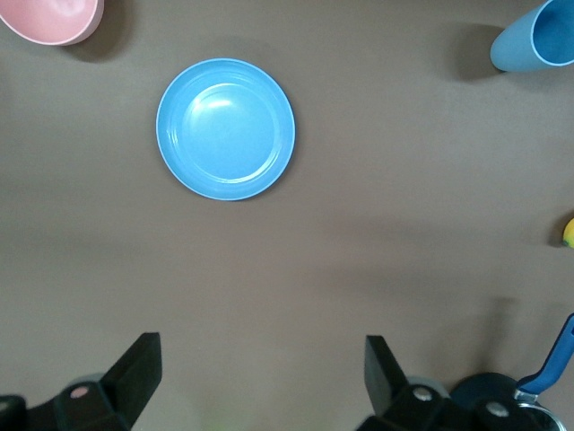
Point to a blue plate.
<225, 129>

